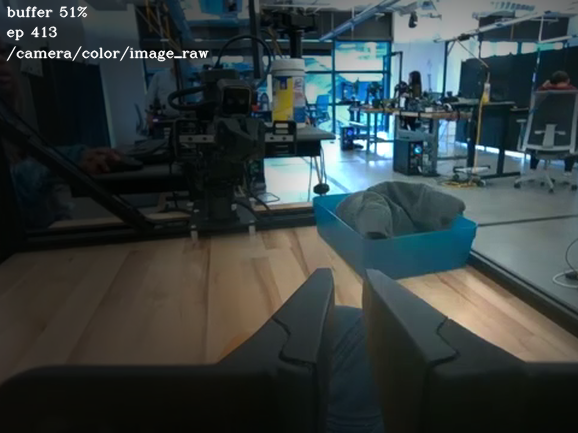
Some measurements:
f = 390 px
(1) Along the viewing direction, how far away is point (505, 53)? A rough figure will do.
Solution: 4.4 meters, roughly.
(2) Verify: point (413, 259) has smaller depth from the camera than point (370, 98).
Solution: Yes
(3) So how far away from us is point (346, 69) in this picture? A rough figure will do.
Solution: About 4.7 meters from the camera.
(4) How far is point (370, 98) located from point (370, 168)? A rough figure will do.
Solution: Straight line: 0.9 meters.
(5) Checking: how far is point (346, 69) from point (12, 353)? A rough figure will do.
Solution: About 4.8 meters.
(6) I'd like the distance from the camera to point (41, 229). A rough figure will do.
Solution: Close to 0.8 meters.
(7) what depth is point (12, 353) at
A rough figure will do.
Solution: The depth is 0.4 meters.
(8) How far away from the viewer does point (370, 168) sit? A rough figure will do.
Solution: Somewhere near 4.4 meters.
